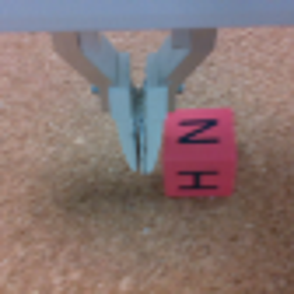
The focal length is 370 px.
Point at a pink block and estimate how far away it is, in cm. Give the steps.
Location: (201, 152)
Endpoints: (201, 110), (201, 194)
Size in the image = 194 − 110 = 84 px
Real size ≈ 4.3 cm
Distance from the camera = focal length × real size / size in the image = 370 × 4.3 / 84 = 18.9 cm
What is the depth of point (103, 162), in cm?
22.0
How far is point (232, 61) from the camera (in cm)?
26.7
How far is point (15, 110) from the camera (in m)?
0.254
